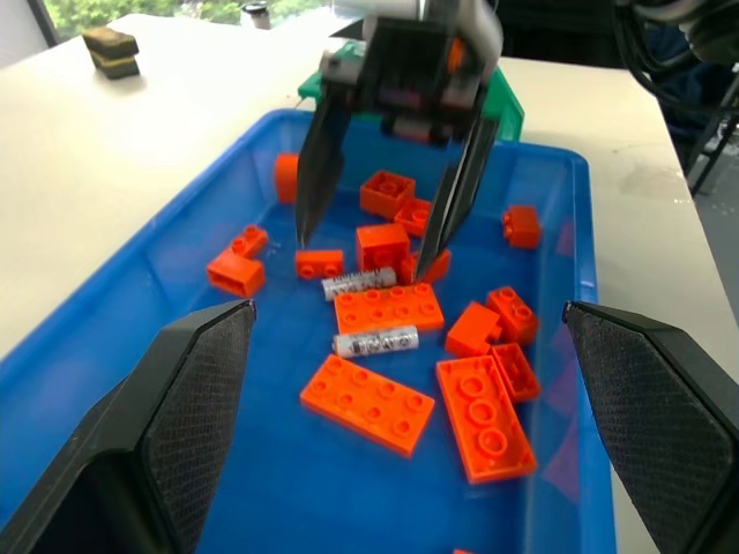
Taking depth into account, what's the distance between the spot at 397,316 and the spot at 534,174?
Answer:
about 145 mm
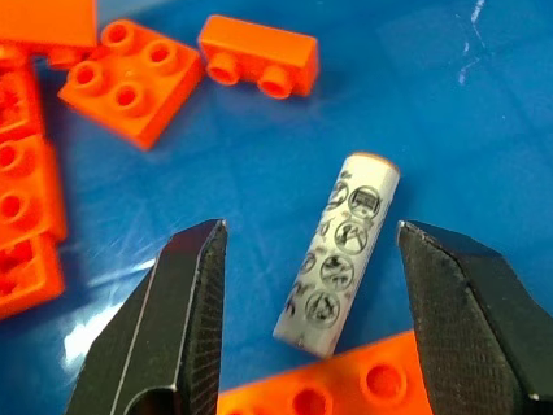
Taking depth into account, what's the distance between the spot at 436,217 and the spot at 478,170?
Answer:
about 19 mm
